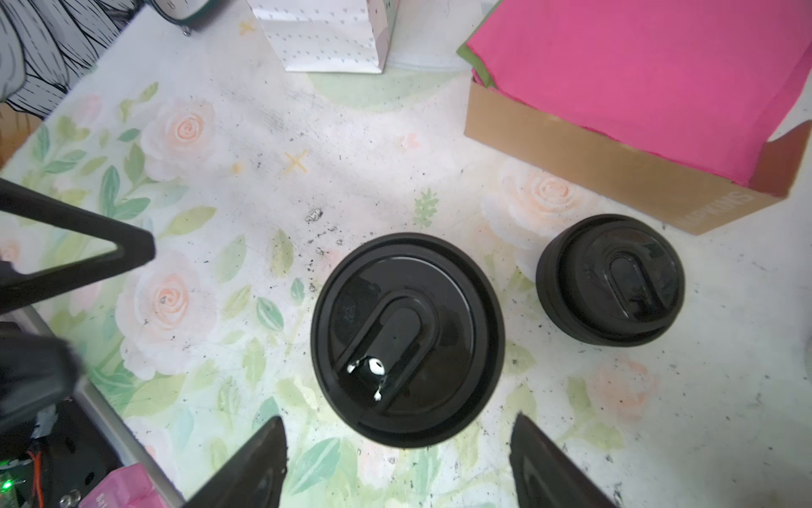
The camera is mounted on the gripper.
* **the bright pink napkin at x=683, y=76 horizontal side vs hand:** right
* **jaw alignment to the cardboard tray at x=683, y=196 (cm; positive means left and down):** [-19.9, -3.9]
* **sideways offset of the black lid at x=407, y=334 from fingertips (cm; count left as positive):** -0.3
* **the black lid at x=407, y=334 forward separation from fingertips along the approach axis (cm):** 2.9
